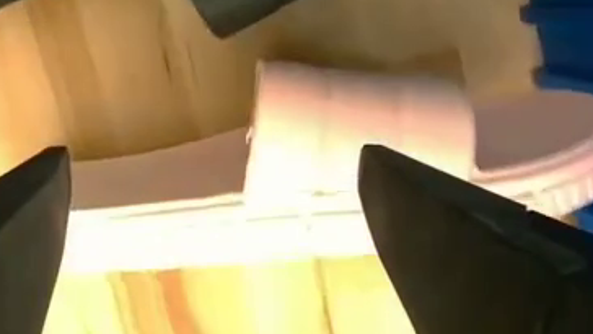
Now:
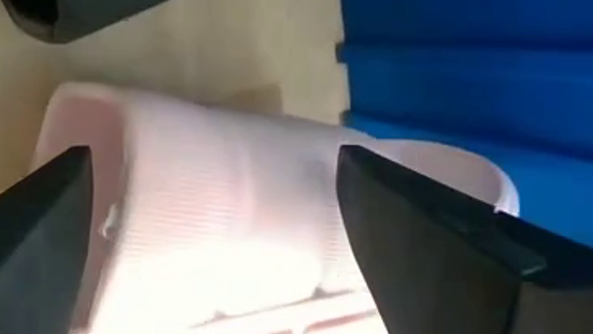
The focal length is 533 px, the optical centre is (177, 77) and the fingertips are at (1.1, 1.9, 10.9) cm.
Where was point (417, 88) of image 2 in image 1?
[590, 44]
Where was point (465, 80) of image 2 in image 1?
out of view
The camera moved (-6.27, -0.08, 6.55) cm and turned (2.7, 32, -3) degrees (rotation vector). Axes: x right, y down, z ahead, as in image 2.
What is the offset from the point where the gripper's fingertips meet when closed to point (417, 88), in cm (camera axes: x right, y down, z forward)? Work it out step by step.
Same point in image 1: (590, 44)
Lens distortion: small
With the camera's turn undone = (590, 44) rotated by (-2.7, -32, 3) degrees = (231, 84)
Parallax in x = 231 - 417 = -186 px
Pixels from centre = 231 - 177 = 54 px
Depth = (focal length * move right - pixels from centre * move ahead) / parallax = (533 * (-6.27) - 54 * 6.55) / (-186) = (-3341.91 - 353.7) / (-186) = -3695.61 / (-186) = 19.9 cm
Right of the camera = (x - centre x) * depth / focal length = (417 - 177) * 19.9 / 533 = 9.0 cm
Down from the camera = (y - centre y) * depth / focal length = (88 - 77) * 19.9 / 533 = 0.4 cm
Offset = (right, down, depth) - fingertips = (9.0, 0.4, 19.9) - (1.1, 1.9, 10.9) = (7.9, -1.5, 9.0) cm
Between the fingers? no
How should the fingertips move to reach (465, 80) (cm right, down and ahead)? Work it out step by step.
Same point in image 1: out of view, so can't triangulate
Depth ≈ 18.3 cm
Right of the camera = (x - centre x) * depth / focal length = (465 - 177) * 18.3 / 533 = 9.9 cm
Down from the camera = (y - centre y) * depth / focal length = (80 - 77) * 18.3 / 533 = 0.1 cm
Offset = (right, down, depth) - fingertips = (9.9, 0.1, 18.3) - (1.1, 1.9, 10.9) = (8.8, -1.8, 7.4) cm
Between the fingers? no
